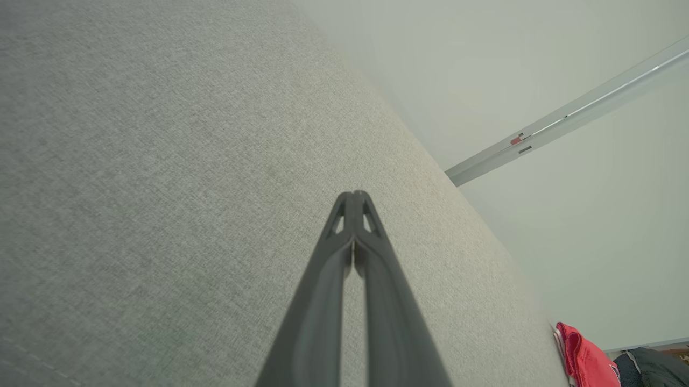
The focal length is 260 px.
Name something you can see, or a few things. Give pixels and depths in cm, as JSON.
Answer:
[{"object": "garment", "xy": [584, 357], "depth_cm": 43.3}]

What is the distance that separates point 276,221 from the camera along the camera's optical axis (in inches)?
7.38

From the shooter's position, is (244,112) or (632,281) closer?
(244,112)

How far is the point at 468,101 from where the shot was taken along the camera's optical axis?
689mm

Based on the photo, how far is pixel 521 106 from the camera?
65.9 cm

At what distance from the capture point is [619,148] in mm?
644

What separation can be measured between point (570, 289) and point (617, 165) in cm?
52.5

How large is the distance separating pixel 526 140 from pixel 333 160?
0.690 m

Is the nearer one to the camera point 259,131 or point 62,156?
point 62,156

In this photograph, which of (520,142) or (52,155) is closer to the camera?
(52,155)

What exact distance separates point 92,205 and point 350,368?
0.184 meters

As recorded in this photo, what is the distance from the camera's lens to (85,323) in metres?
0.113

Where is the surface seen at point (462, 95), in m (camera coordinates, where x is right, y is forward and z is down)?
(0.313, 0.686, -0.237)

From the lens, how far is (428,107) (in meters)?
0.727

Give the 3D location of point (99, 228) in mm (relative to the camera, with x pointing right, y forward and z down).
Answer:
(-122, 126, 22)

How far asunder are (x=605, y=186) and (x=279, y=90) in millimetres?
927

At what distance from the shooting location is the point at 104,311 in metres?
0.118

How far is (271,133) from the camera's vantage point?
0.220 metres
